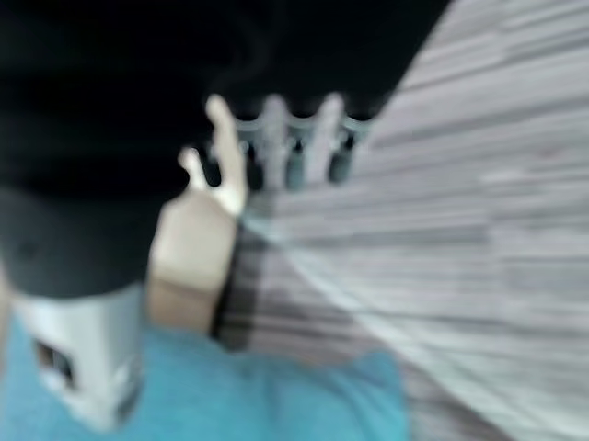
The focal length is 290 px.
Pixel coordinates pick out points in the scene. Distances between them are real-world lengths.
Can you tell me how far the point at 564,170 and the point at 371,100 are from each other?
1.710 feet

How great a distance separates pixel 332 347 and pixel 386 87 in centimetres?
49.6

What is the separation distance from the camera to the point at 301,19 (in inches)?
2.43

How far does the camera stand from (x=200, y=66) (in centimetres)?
6.0

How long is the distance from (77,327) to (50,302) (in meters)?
0.016

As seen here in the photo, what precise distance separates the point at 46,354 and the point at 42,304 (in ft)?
0.108

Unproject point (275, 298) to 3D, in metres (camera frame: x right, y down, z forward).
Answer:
(-0.010, 0.133, 0.604)

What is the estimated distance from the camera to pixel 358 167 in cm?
61.3

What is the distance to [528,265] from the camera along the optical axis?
1.358ft

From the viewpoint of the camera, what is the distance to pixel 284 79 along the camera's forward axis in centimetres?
7.2

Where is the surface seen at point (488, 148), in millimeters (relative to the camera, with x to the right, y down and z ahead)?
(350, -146, 492)

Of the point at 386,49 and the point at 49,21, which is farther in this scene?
the point at 386,49

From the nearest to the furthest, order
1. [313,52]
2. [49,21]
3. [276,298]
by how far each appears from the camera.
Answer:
[49,21], [313,52], [276,298]

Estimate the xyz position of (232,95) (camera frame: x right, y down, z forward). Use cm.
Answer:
(-1.3, -3.7, 7.6)

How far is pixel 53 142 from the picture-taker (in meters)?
0.077

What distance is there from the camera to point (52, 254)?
0.355ft

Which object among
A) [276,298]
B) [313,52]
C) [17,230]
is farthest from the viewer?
[276,298]

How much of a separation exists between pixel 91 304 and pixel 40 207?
52 mm

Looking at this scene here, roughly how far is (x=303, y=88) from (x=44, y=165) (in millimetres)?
77

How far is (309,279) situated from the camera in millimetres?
578

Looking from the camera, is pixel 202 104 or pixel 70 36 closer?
pixel 70 36

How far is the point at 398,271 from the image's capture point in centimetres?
50.0

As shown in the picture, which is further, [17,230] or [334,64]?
[17,230]
